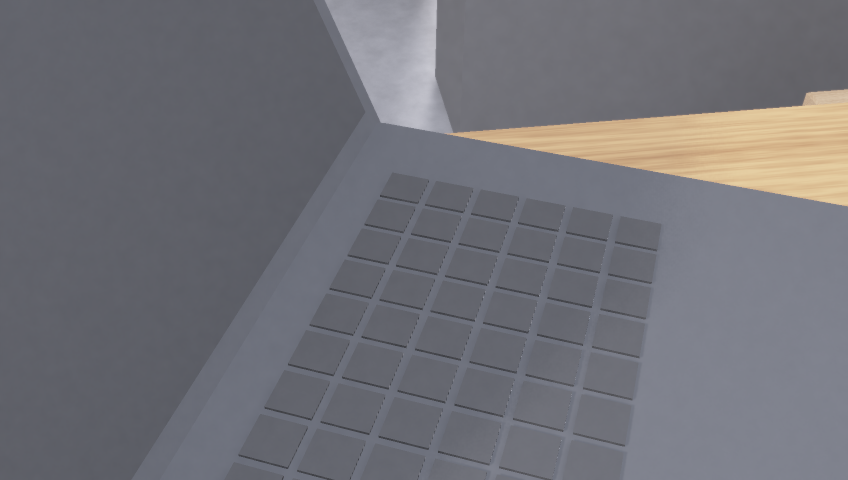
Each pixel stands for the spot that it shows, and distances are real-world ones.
Euclidean the spot at pixel (269,210)–the spot at pixel (738,108) ... 72.4 inches.
Euclidean the spot at pixel (395,73)–the spot at pixel (724,455) ... 77.8 inches.
Euclidean the spot at pixel (628,114)–the spot at pixel (322,263) ... 67.3 inches.
the spot at pixel (269,210) distance from viewpoint ... 13.3 inches.
the spot at pixel (738,108) depth ... 79.0 inches.
the spot at pixel (628,114) compared to the spot at pixel (322,263), nearer ... The spot at pixel (322,263).
the spot at pixel (724,455) depth estimate ... 11.2 inches.
